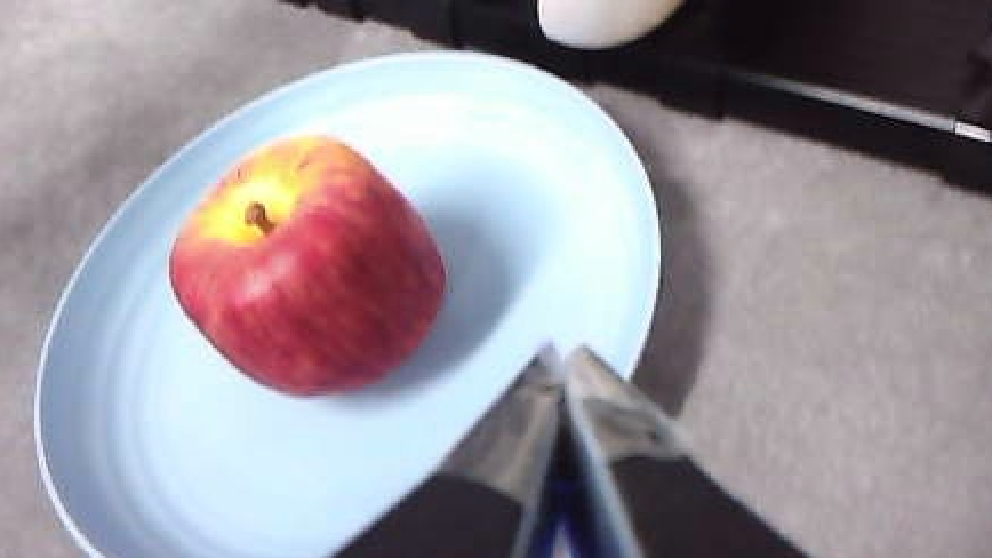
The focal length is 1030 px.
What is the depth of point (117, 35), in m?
0.479
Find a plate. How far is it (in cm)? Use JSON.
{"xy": [504, 209], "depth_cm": 34.6}
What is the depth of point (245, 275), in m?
0.261
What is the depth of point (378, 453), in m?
0.298
